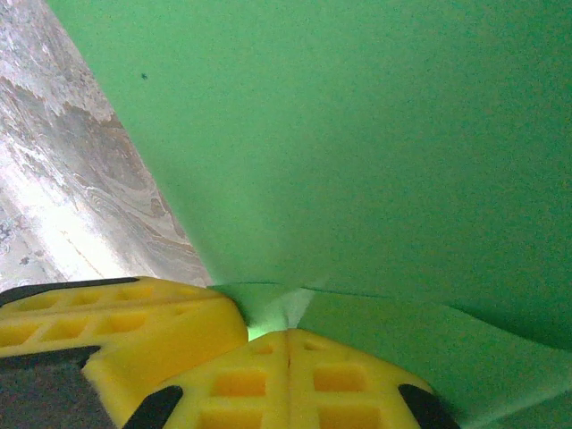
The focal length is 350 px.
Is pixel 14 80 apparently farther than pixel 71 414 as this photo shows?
Yes

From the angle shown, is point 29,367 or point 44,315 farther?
point 44,315

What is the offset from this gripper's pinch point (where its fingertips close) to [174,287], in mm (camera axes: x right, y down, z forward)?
(-34, -14, 10)

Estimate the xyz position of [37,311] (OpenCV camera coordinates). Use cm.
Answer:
(-6.4, 2.5, 8.9)

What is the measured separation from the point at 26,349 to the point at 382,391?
7.2cm

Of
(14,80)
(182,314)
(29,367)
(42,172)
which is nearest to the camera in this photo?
(29,367)

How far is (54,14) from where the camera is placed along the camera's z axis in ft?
0.302

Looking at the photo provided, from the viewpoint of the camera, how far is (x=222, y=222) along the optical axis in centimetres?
8.8

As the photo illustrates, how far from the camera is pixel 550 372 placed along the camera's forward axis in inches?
1.87

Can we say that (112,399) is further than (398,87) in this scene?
Yes

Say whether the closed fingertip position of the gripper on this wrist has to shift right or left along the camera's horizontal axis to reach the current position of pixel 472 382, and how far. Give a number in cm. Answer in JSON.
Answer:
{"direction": "right", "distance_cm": 3.0}

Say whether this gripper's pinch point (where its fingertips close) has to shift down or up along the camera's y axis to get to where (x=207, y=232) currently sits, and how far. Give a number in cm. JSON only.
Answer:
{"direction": "up", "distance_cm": 3.0}

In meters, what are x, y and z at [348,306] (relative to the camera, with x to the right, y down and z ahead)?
(0.012, 0.019, 0.071)

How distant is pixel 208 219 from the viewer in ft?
0.304

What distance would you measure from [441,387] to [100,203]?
0.146 metres

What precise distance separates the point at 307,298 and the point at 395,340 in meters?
0.022

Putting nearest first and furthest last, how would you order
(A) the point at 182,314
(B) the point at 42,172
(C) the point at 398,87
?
(C) the point at 398,87, (A) the point at 182,314, (B) the point at 42,172

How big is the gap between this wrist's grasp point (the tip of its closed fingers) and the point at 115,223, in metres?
0.101

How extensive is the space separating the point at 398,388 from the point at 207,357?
4.6 cm

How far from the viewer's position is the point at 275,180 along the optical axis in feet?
0.214

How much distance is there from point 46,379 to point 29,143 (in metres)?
0.166

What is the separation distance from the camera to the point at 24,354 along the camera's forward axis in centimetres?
7.0

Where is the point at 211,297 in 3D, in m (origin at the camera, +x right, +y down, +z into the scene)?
(-0.021, 0.023, 0.097)

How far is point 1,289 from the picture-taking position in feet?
1.700

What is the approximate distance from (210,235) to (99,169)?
0.210 ft

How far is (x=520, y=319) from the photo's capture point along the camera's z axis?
4.6 cm

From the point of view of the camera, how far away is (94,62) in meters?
0.090
